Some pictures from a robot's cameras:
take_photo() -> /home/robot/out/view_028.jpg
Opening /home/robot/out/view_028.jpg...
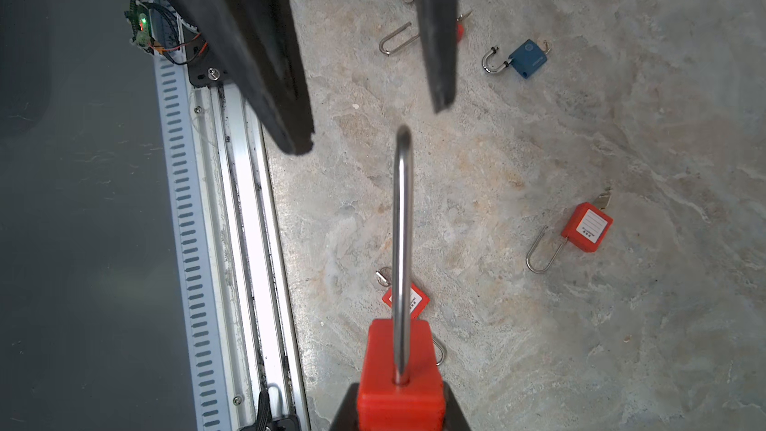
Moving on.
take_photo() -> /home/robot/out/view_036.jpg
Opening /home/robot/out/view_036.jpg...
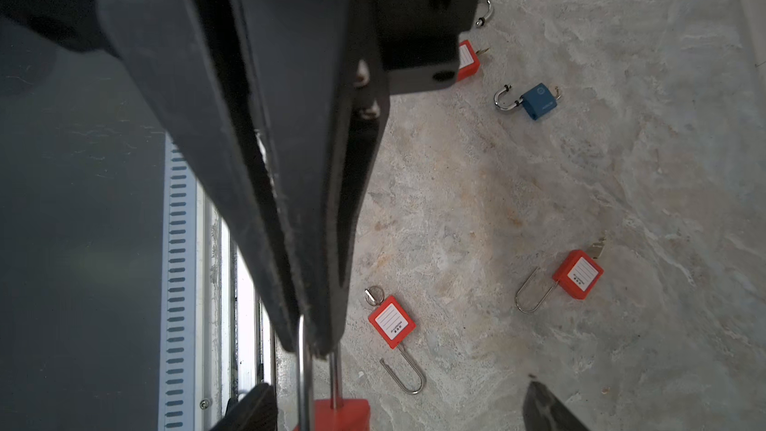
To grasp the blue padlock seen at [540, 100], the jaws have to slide right.
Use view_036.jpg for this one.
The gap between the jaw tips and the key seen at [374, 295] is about 30 centimeters.
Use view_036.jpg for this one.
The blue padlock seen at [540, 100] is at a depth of 42 centimeters.
